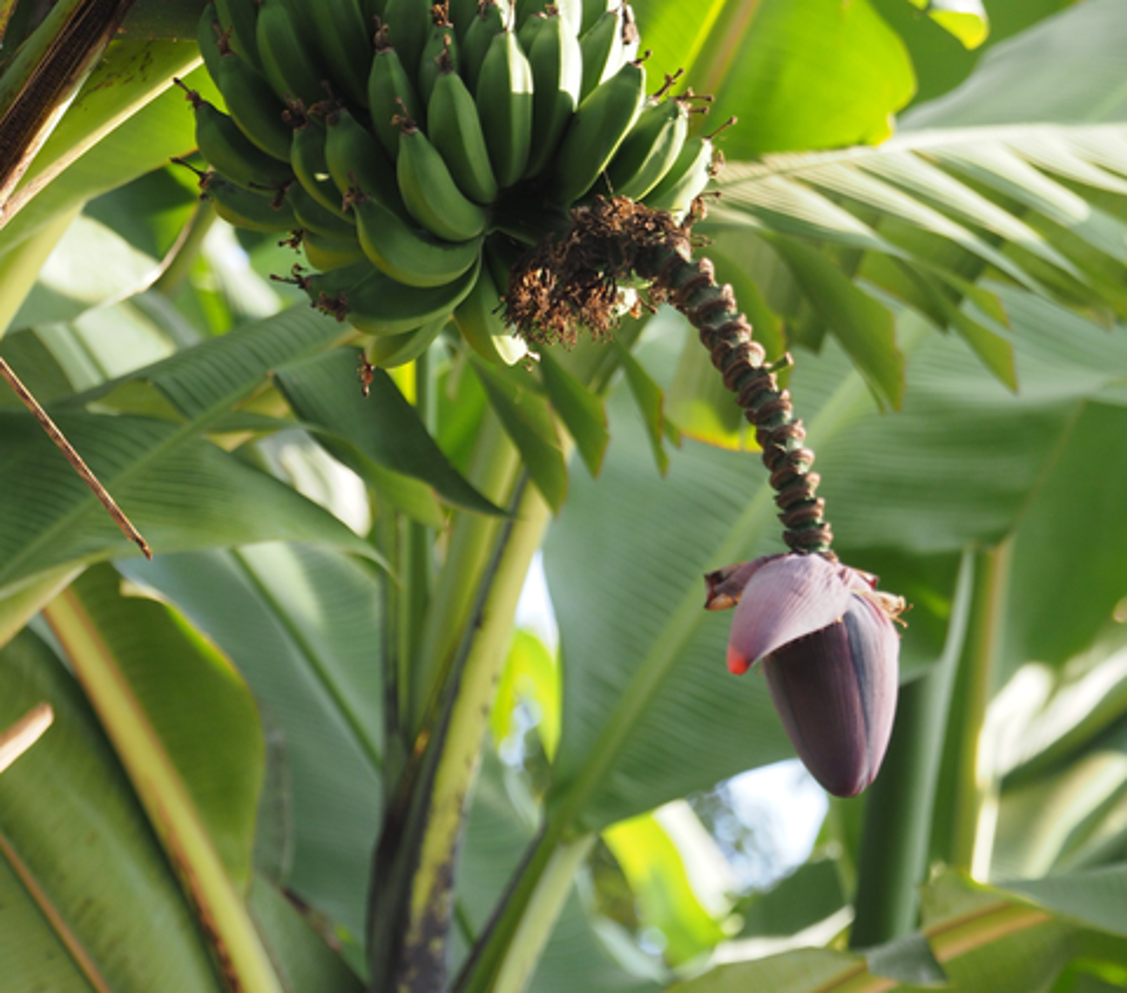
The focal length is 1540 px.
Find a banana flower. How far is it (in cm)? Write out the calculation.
Pixel: (818, 658)
Edges: (768, 557), (874, 778)
Apparent size = sqrt((874 - 768)**2 + (778 - 557)**2) = 245 px
Physical size ~ 18.3 cm
Depth = focal length * physical size / apparent size = 1540 * 18.3 / 245 = 115.0 cm
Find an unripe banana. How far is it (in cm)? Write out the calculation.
Pixel: (383, 299)
Edges: (306, 292), (461, 301)
Apparent size = sqrt((461 - 306)**2 + (301 - 292)**2) = 155 px
Physical size ~ 14.1 cm
Depth = focal length * physical size / apparent size = 1540 * 14.1 / 155 = 140.1 cm
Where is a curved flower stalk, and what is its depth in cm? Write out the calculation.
Pixel: (768, 592)
Edges: (595, 203), (881, 757)
Apparent size = sqrt((881 - 595)**2 + (757 - 203)**2) = 623 px
Physical size ~ 47.2 cm
Depth = focal length * physical size / apparent size = 1540 * 47.2 / 623 = 116.7 cm
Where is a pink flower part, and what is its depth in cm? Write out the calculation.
Pixel: (787, 606)
Edges: (729, 649), (844, 566)
Apparent size = sqrt((844 - 729)**2 + (649 - 566)**2) = 142 px
Physical size ~ 10.2 cm
Depth = focal length * physical size / apparent size = 1540 * 10.2 / 142 = 110.6 cm
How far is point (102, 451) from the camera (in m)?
1.838
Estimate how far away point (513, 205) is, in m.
1.399
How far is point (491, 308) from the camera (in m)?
1.454
